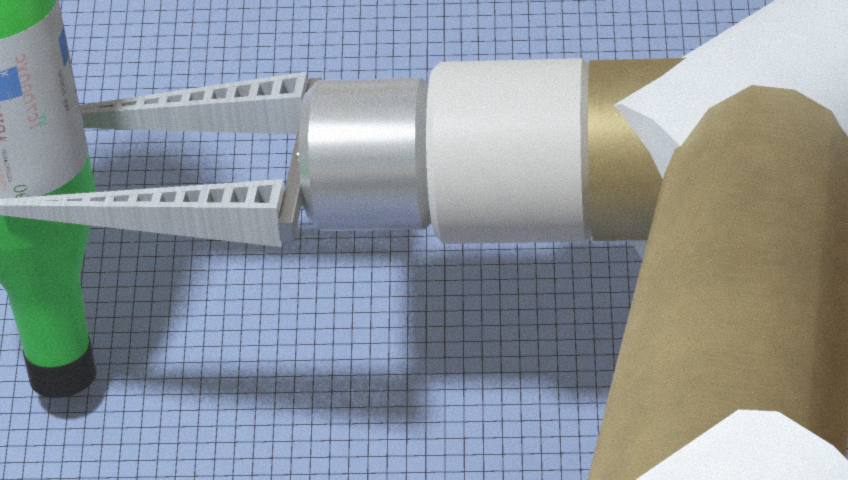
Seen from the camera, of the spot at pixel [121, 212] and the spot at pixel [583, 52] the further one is the spot at pixel [583, 52].
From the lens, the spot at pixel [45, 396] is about 1032mm away.
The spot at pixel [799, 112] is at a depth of 878mm.
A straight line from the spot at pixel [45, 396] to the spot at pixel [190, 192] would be 150mm long.
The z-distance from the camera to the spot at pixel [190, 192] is 935mm.
